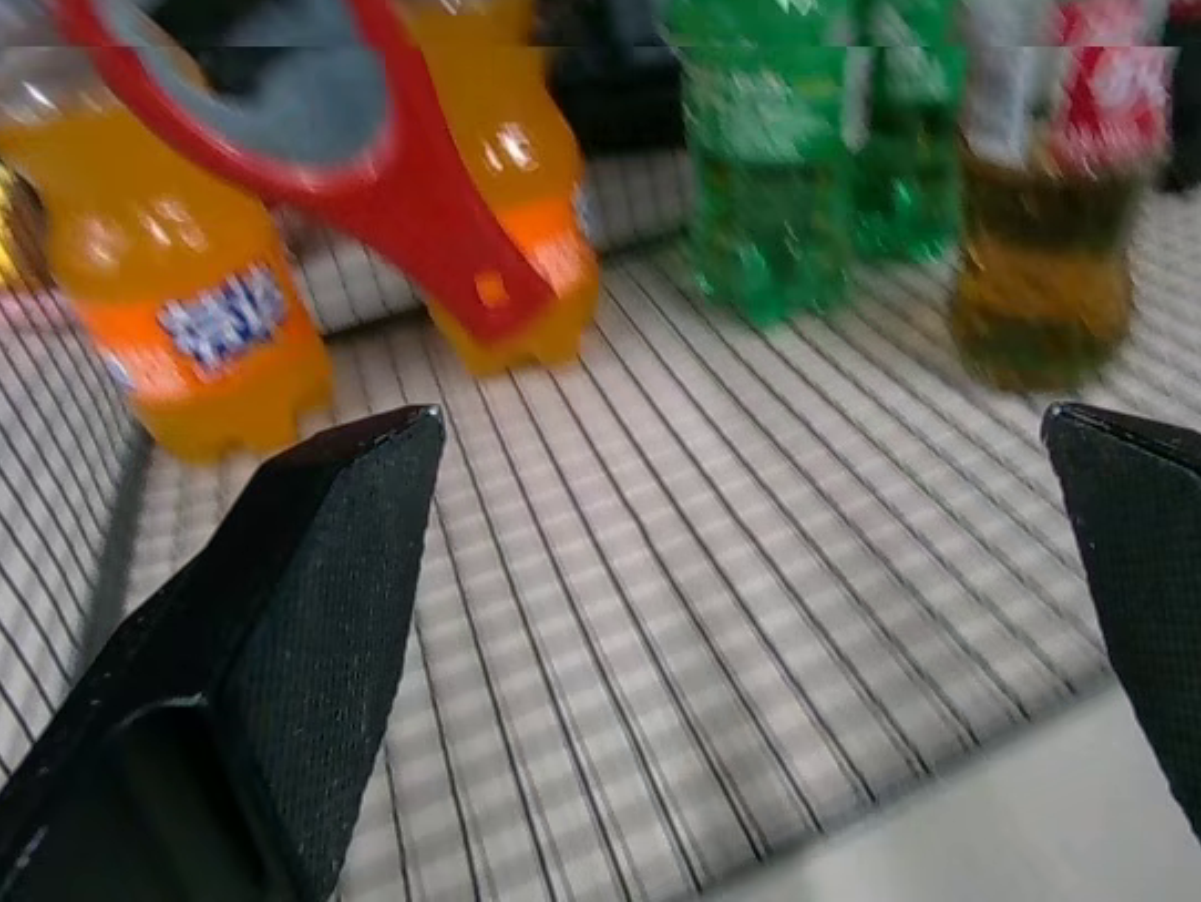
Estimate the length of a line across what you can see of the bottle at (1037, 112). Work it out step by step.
Real span ≈ 5.1 cm
Edge pixels: (965, 110), (1164, 117)
Span in pixels = sqrt((1164 - 965)^2 + (117 - 110)^2) = 199 px
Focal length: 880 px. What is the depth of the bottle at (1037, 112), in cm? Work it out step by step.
Distance = focal length * real span / span in pixels = 880 * 5.1 / 199 = 22.6 cm
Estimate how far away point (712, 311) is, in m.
0.328
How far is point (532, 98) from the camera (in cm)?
26.9
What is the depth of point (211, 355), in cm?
27.0
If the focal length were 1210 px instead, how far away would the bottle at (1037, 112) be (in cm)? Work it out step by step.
Distance = focal length * real span / span in pixels = 1210 * 5.1 / 199 = 31.0 cm
